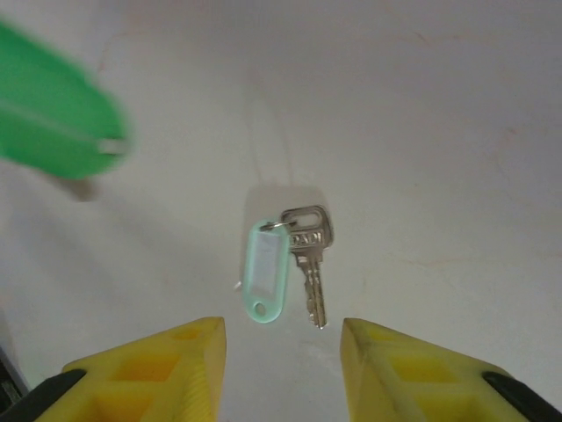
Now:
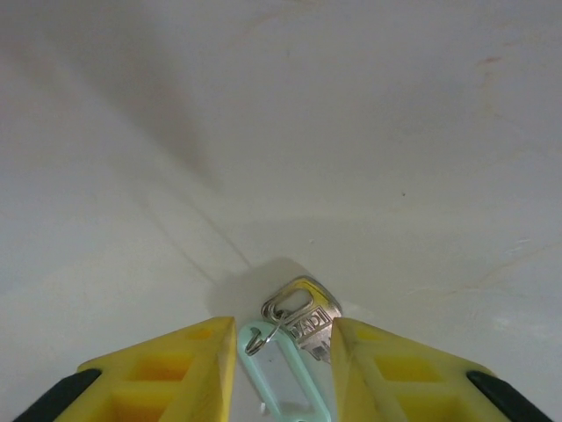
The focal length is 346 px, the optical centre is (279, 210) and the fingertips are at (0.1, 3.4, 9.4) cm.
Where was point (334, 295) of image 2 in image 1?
[333, 233]
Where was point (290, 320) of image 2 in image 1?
[296, 229]
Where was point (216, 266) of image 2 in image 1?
[269, 171]
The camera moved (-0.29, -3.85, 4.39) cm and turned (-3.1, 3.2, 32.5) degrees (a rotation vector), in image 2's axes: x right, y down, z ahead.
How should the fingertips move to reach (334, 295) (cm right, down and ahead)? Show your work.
In image 1: (333, 233)
Lens distortion: small
Corrected for the turn = (333, 233) rotated by (3.1, -3.2, -32.5) degrees = (313, 188)
Disparity in y = 188 − 295 = -107 px
Pixels from centre = 188 − 210 = -22 px
Depth = (focal length × move down − pixels from centre × move ahead) / disparity = (346 × (-3.85) − (-22) × 4.39) / (-107) = (-1332.1 − (-96.58)) / (-107) = -1235.52 / (-107) = 11.5 cm
Right of the camera = (x − centre x) × depth / focal length = (334 − 279) × 11.5 / 346 = 1.8 cm
Down from the camera = (y − centre y) × depth / focal length = (295 − 210) × 11.5 / 346 = 2.8 cm
From the fingertips = (right, down, depth) − fingertips = (1.8, 2.8, 11.5) − (0.1, 3.4, 9.4) = (1.7, -0.6, 2.1) cm
Between the fingers? no
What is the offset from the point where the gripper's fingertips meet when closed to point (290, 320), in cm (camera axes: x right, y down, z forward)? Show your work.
In image 1: (296, 229)
Lens distortion: small
Corrected for the turn = (296, 229) rotated by (3.1, -3.2, -32.5) degrees = (280, 204)
Disparity in y = 204 − 320 = -116 px
Pixels from centre = 204 − 210 = -6 px
Depth = (focal length × move down − pixels from centre × move ahead) / disparity = (346 × (-3.85) − (-6) × 4.39) / (-116) = (-1332.1 − (-26.34)) / (-116) = -1305.76 / (-116) = 11.3 cm
Right of the camera = (x − centre x) × depth / focal length = (290 − 279) × 11.3 / 346 = 0.4 cm
Down from the camera = (y − centre y) × depth / focal length = (320 − 210) × 11.3 / 346 = 3.6 cm
From the fingertips = (right, down, depth) − fingertips = (0.4, 3.6, 11.3) − (0.1, 3.4, 9.4) = (0.3, 0.2, 1.9) cm
Between the fingers? no
